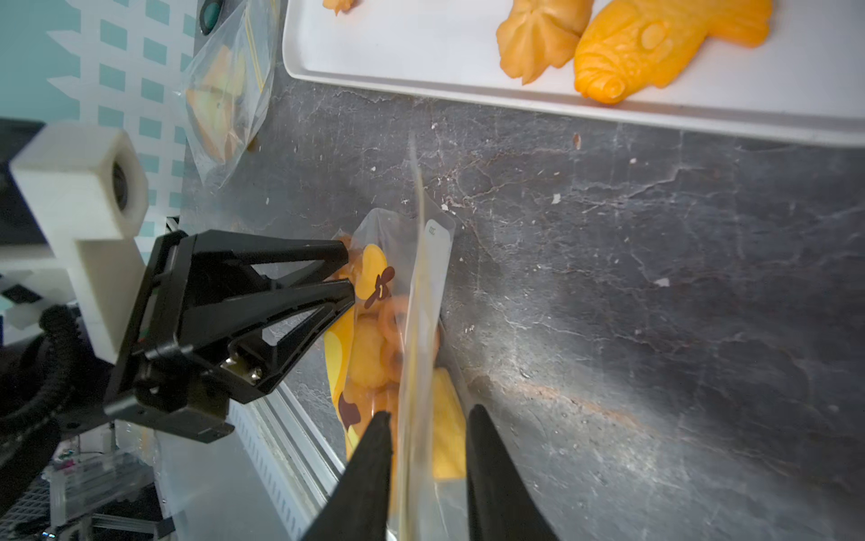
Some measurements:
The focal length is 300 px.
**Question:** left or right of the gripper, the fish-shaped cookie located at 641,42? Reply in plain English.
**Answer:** The fish-shaped cookie located at 641,42 is positioned to the gripper's right.

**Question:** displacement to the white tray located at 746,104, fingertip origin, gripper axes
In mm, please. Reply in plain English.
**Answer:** The move that takes the tool tip to the white tray located at 746,104, in its own frame, is 110 mm right, 87 mm up and 54 mm forward.

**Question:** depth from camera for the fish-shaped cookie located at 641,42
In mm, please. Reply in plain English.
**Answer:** The distance from the camera to the fish-shaped cookie located at 641,42 is 110 mm.

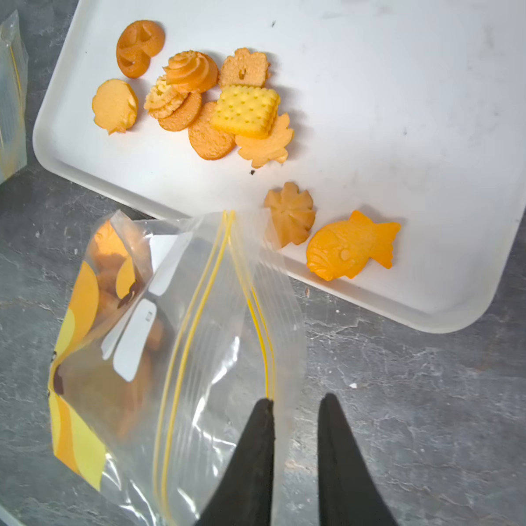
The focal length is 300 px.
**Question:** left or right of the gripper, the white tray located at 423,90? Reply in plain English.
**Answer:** The white tray located at 423,90 is positioned to the gripper's right.

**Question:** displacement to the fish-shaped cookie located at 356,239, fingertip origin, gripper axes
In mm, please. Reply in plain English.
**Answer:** The move that takes the tool tip to the fish-shaped cookie located at 356,239, in its own frame, is 41 mm right, 10 mm up and 114 mm forward.

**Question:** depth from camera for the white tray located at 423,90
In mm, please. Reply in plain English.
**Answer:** The distance from the camera to the white tray located at 423,90 is 205 mm.

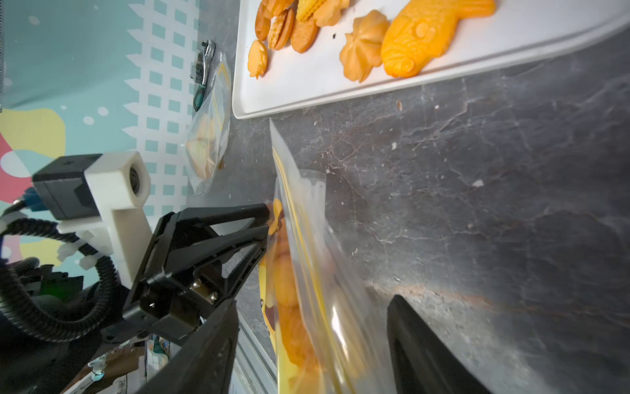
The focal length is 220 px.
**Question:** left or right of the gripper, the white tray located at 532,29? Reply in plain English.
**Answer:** The white tray located at 532,29 is positioned to the gripper's right.

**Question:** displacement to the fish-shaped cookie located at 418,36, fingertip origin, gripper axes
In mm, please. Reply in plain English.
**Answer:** The move that takes the tool tip to the fish-shaped cookie located at 418,36, in its own frame, is 61 mm right, 105 mm up and 86 mm forward.

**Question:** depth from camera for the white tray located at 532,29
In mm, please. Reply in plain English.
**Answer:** The distance from the camera to the white tray located at 532,29 is 100 mm.

